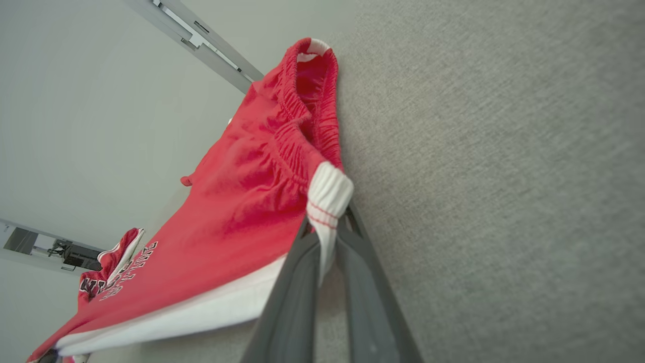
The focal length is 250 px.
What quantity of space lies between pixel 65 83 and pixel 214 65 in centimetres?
38.3

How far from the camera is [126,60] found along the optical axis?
0.594 m

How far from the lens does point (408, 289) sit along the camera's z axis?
0.344ft

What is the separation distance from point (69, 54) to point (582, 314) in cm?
90.9

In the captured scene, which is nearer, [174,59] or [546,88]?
[546,88]

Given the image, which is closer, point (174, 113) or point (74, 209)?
point (174, 113)

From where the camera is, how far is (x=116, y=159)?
0.770m

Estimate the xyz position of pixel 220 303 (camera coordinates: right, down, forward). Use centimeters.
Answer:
(-5.2, 6.3, 12.7)

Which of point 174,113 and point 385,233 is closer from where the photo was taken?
point 385,233

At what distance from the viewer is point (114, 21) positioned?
21.18 inches

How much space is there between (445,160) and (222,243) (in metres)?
0.146

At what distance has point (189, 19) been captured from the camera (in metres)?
0.560

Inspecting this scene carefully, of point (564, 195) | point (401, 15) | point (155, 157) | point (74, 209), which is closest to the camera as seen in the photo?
point (564, 195)

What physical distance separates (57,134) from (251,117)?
0.844 metres

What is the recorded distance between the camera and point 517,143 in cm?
9.9

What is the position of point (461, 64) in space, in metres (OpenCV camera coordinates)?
(0.075, -0.063, 0.133)

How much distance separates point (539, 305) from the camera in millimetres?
77

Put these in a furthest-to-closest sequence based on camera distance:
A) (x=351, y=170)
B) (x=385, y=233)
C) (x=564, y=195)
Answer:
(x=351, y=170) > (x=385, y=233) > (x=564, y=195)

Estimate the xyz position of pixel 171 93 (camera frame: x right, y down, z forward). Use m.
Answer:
(-0.409, -0.235, 0.665)

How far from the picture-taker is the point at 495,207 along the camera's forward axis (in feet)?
0.313

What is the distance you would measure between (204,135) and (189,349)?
68.4 cm

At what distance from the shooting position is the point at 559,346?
71mm

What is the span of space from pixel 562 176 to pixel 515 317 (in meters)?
0.051
